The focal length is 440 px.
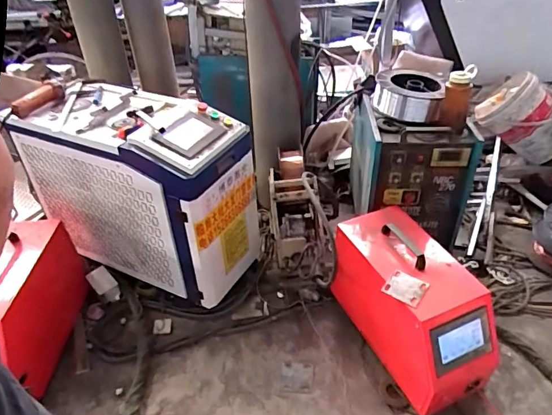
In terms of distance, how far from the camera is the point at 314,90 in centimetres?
244.2

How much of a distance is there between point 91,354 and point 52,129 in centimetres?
78.4

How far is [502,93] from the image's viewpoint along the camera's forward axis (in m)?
2.08

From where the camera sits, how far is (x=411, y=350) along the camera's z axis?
130.8 centimetres

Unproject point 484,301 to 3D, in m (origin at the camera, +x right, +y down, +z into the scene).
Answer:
(0.616, 0.277, 1.301)

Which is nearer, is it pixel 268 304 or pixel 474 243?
pixel 268 304

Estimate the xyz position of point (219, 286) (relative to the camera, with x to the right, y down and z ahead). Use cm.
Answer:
(-21.3, 29.6, 164.4)

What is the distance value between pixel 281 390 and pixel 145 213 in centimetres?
73.3

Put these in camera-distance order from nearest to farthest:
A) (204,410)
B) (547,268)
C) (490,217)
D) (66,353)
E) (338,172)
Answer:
(204,410), (66,353), (547,268), (490,217), (338,172)

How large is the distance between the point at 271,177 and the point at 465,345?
95.6 cm

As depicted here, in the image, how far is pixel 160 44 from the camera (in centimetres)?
238.1

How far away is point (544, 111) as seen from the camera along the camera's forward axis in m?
1.96

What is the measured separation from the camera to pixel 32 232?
4.900 ft

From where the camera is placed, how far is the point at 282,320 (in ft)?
5.36

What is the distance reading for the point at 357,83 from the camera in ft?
6.00

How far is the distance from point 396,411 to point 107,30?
2.16m

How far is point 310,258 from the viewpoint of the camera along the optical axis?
5.234 ft

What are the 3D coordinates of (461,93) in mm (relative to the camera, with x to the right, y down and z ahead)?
(621, -382, 1469)

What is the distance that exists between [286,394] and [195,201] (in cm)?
68.7

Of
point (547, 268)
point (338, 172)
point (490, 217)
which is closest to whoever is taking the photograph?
point (547, 268)

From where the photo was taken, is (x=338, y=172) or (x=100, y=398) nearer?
(x=100, y=398)

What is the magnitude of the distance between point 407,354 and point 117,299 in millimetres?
1087

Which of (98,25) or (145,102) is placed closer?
(145,102)
